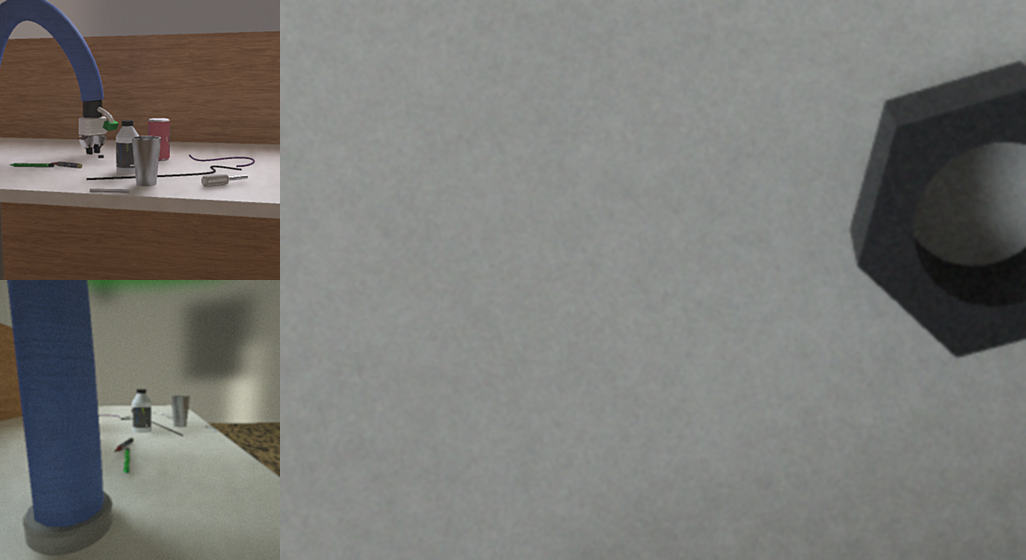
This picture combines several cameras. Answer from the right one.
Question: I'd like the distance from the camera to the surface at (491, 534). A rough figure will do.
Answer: 10cm

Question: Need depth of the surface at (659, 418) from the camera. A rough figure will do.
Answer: 10cm

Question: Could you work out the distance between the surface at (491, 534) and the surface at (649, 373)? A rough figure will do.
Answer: 2cm

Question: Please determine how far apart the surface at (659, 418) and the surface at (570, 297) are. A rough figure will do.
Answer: 1cm

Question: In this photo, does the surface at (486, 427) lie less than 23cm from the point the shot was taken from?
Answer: Yes

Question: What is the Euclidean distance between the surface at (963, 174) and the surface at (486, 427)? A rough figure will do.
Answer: 4cm

